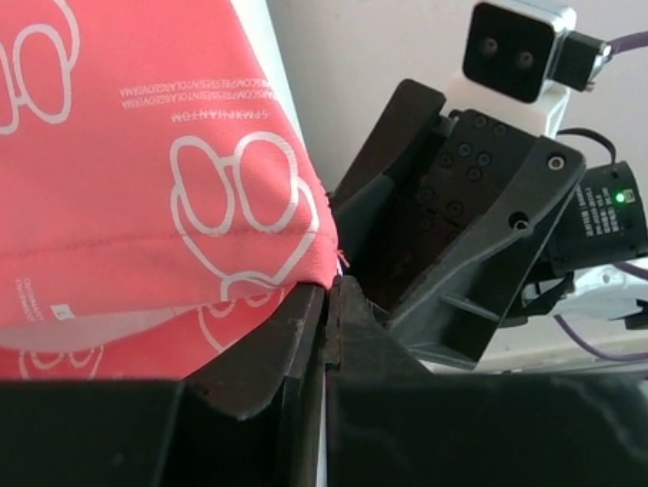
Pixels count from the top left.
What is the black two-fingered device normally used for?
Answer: gripping and holding objects
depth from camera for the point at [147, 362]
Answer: 15.3 cm
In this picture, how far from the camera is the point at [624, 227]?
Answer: 29.2 cm
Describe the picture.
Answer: Black robot grippers hold the edge of a pinkish-red fabric printed with white cartoon outlines, with a camera mounted on the robot arm at the right and a pale wall behind.
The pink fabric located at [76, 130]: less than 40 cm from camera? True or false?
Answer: True
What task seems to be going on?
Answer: robots handling a piece of fabric
